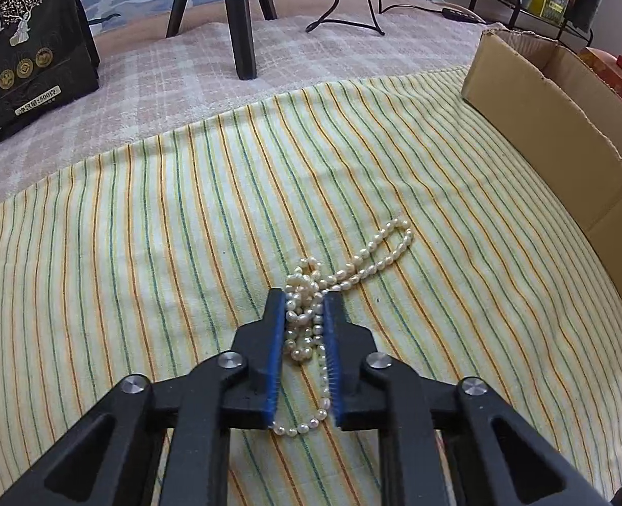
**The surface at (90, 213) — depth?**
roughly 131 mm

**The surface at (210, 153) — depth?**
roughly 157 mm

**The surface at (340, 317) — depth?**
roughly 103 mm

**The surface at (207, 122) — depth?**
roughly 167 mm

